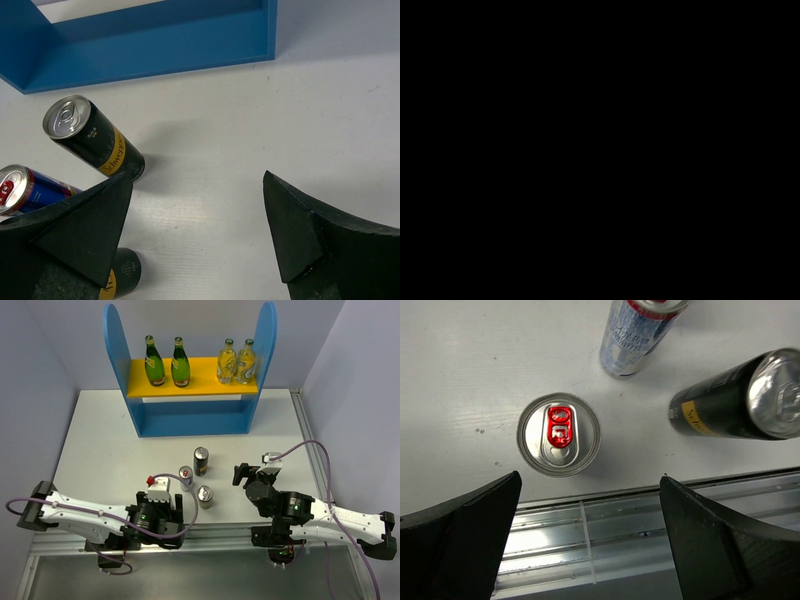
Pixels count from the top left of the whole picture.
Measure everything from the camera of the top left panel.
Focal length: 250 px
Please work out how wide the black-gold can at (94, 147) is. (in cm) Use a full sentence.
The true width of the black-gold can at (94, 147) is 5.4 centimeters.
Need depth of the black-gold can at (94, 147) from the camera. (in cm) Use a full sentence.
The black-gold can at (94, 147) sits 26.4 centimeters from the camera.
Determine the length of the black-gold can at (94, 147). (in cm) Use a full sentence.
At full length, the black-gold can at (94, 147) measures close to 14.7 centimeters.
